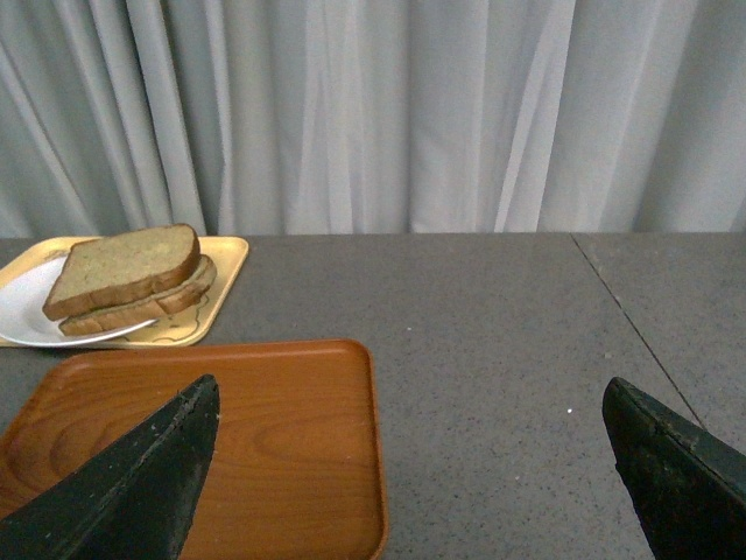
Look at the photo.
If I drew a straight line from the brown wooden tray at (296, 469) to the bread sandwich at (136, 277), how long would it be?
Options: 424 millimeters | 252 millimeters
252 millimeters
